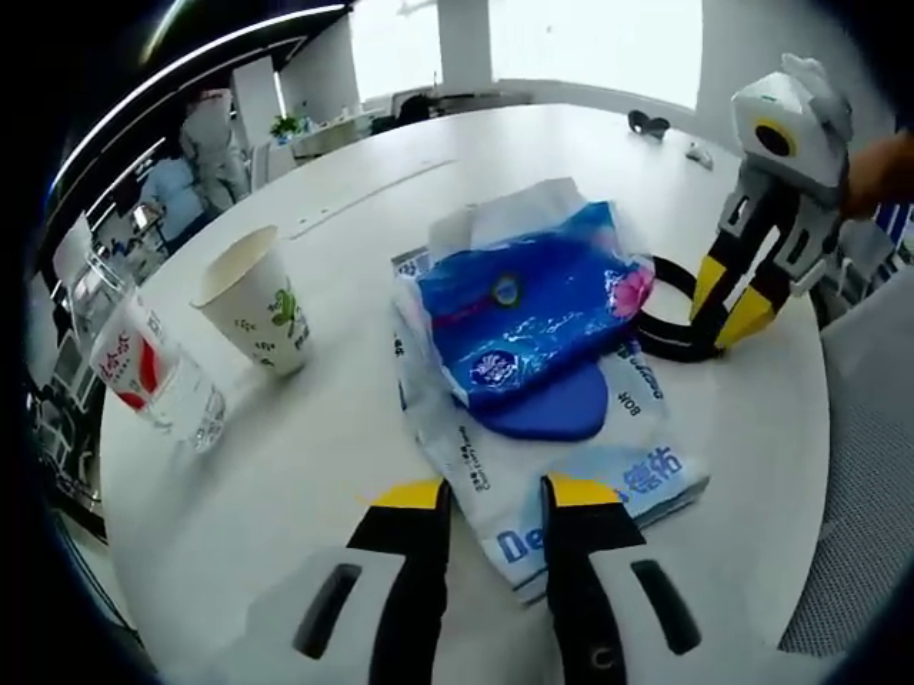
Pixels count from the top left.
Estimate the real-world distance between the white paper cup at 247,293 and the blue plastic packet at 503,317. 13.6 centimetres.
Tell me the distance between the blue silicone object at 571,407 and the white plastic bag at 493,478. 4.9 centimetres.
